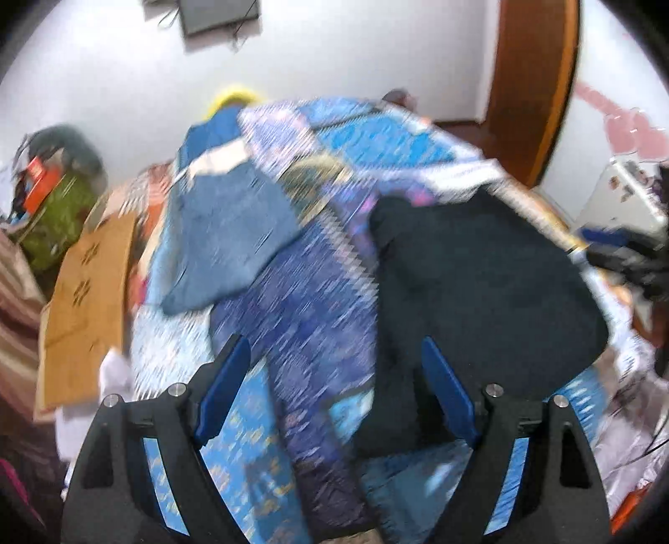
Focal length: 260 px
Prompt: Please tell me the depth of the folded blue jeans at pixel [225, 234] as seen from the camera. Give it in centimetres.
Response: 39.4

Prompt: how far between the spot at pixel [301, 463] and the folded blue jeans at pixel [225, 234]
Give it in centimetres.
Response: 35.6

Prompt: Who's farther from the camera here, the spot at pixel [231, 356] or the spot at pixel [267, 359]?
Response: spot at pixel [267, 359]

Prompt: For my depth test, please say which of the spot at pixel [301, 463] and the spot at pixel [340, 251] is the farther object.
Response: spot at pixel [340, 251]

